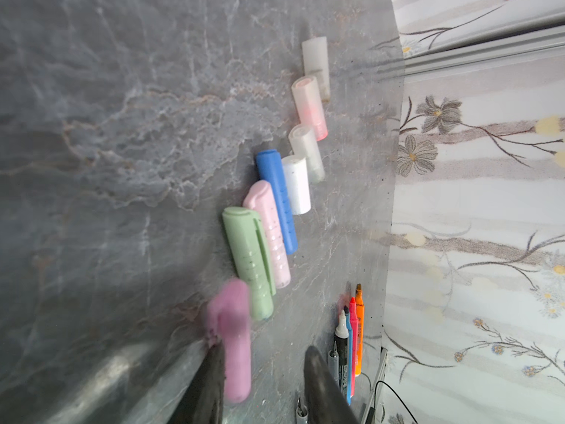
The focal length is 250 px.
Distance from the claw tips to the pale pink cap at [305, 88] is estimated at 13.2 cm.
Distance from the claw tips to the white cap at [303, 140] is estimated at 10.8 cm.
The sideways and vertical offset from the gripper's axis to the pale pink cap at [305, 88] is 2.5 cm to the right and 8.4 cm up.
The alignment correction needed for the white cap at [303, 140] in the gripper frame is 2.4 cm to the right and 5.8 cm up.
